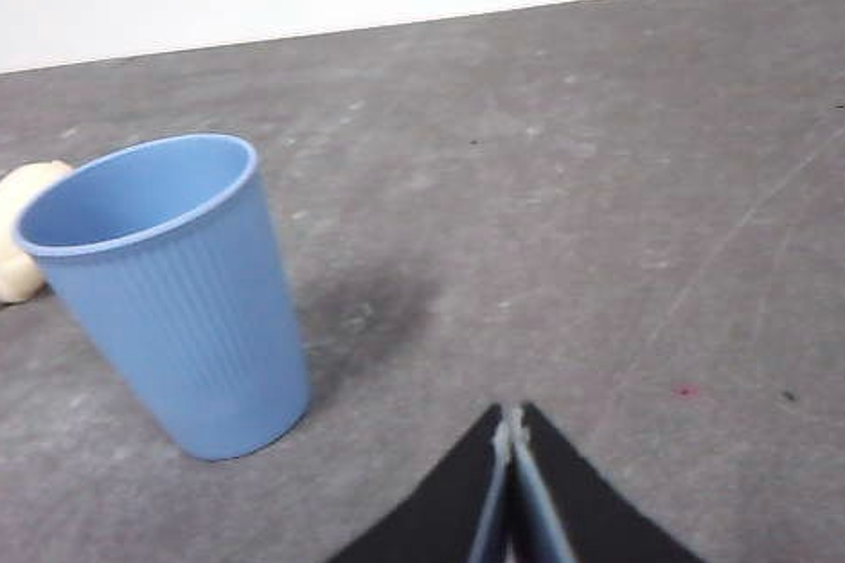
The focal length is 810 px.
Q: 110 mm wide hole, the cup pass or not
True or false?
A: true
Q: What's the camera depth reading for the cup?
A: 245 mm
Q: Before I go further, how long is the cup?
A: 121 mm
